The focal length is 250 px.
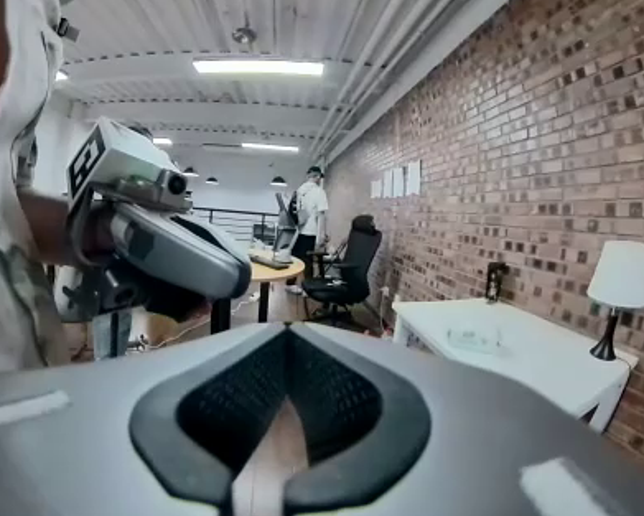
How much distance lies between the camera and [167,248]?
119mm

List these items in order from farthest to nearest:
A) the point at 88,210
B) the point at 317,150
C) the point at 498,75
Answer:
1. the point at 317,150
2. the point at 498,75
3. the point at 88,210

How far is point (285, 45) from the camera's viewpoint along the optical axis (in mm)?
2060

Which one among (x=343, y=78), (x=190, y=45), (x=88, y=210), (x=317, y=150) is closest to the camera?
(x=88, y=210)

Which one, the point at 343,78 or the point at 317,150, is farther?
the point at 317,150

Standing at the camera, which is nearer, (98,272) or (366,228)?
(98,272)

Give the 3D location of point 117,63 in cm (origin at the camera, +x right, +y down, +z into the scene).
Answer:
(-263.9, -241.3, 191.9)

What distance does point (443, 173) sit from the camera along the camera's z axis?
1.64 metres

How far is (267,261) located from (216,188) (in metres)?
3.72

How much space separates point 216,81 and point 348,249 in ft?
10.18

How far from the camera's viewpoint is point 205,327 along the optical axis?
214.9 centimetres

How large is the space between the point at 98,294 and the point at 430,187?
2.04 m

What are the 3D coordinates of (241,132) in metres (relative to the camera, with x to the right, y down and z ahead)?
(-1.592, -2.465, 4.322)

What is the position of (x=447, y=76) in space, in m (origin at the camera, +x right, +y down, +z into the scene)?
(0.972, -1.270, 1.439)

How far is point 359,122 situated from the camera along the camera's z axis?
11.433 feet

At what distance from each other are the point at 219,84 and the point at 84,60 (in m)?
2.07

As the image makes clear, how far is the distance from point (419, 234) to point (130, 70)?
3858 mm

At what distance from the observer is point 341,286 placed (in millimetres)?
2316

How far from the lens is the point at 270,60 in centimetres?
158.1

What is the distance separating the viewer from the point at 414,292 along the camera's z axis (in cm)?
207.5

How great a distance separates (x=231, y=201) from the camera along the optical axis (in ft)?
15.63

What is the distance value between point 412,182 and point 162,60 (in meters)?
3.25

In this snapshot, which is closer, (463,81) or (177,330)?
(463,81)
